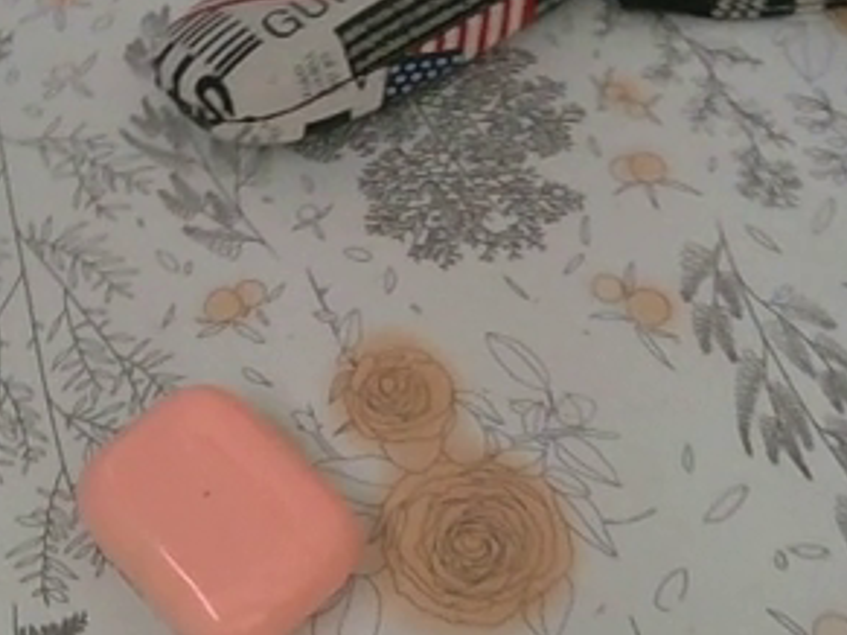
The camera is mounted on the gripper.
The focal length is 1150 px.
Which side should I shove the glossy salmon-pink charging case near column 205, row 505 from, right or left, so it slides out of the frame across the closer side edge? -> right
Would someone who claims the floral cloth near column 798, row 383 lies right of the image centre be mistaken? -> no
